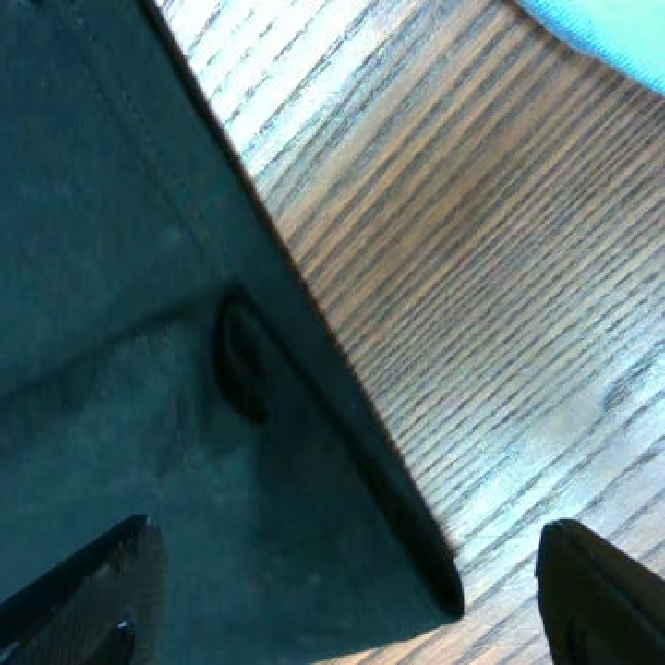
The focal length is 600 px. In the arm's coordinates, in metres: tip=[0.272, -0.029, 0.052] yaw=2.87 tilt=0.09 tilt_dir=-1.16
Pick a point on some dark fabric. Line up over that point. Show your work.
Dark fabric: at (19, 242)
Spot straight below the gripper: (364, 382)
Gap right in the picture ≈ -0.086 m
Gap up in the picture ≈ 0.034 m
Picture right, in the arm's axes = (cos(yaw), sin(yaw)) = (cos(2.87), sin(2.87)) = (-0.963, 0.268)
Picture up, in the arm's axes = (-sin(yaw), cos(yaw)) = (-0.268, -0.963)
Move = gap right × picture right + gap up × picture up = -0.086 × (-0.963, 0.268) + 0.034 × (-0.268, -0.963) = (0.074, -0.056) m
Target = tip + move = (0.272, -0.029) + (0.074, -0.056) = (0.346, -0.085) m
Length of the move = √(0.074² + (-0.056)²) = 0.093 m
Lined up to begin with (within 0.02 m)? 0.093 ≥ 0.02, so no
